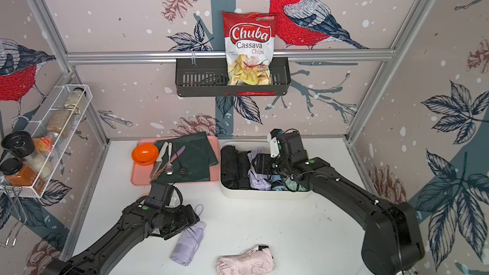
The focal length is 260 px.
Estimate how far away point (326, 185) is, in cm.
59.5
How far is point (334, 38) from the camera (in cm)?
93.5
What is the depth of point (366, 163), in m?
1.17
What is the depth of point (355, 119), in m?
1.20
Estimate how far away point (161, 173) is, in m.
1.10
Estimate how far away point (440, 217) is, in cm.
79.1
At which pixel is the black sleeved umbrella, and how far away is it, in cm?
(229, 154), 104.0 cm
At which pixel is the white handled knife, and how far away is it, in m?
(158, 162), 1.134 m
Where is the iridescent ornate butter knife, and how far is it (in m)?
(159, 173), 1.100 m
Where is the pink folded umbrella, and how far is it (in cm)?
(259, 260), 81.4 cm
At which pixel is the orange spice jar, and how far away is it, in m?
(15, 173), 0.604 m
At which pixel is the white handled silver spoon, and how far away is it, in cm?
(169, 168), 111.8 cm
